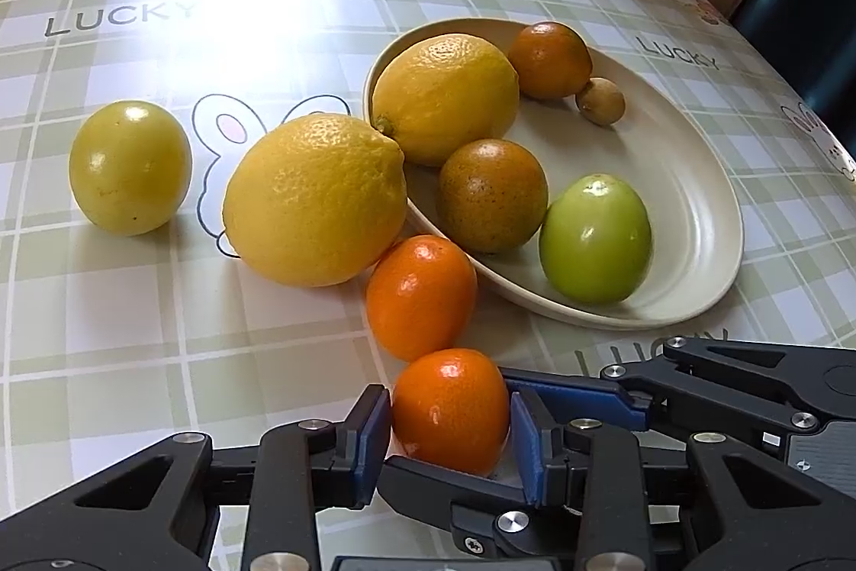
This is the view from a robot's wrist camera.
For someone facing the camera, would it be right to tell them the yellow-green fruit at (x=129, y=167) is on their left compared to the small orange fruit at (x=452, y=410)?

no

In a 1x2 grid whose cells are indexed by decreasing x, which cell contains the cream plate at (x=688, y=177), column 0 or column 1?

column 0

If the gripper were lined up over the small orange fruit at (x=452, y=410) but meant to reach the yellow-green fruit at (x=129, y=167), which way should it shift in the image, right or left?

left

